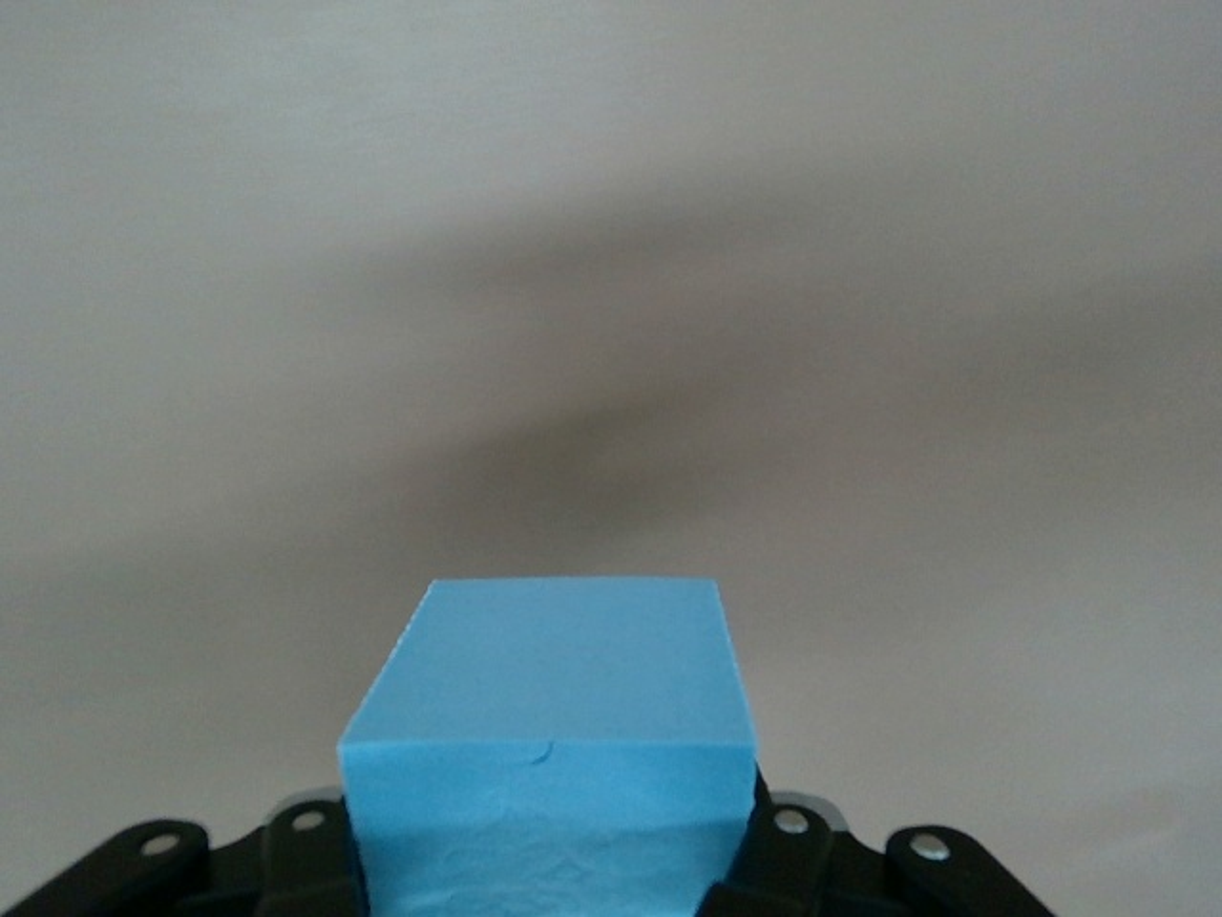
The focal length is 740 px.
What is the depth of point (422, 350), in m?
0.31
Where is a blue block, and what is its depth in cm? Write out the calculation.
Pixel: (548, 744)
Endpoints: (338, 747), (755, 747)
Apparent size = 755 − 338 = 417 px
True size ≈ 6.5 cm
Depth = focal length × true size ÷ apparent size = 740 × 6.5 ÷ 417 = 11.5 cm
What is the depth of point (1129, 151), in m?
0.31
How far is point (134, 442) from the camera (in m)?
0.31
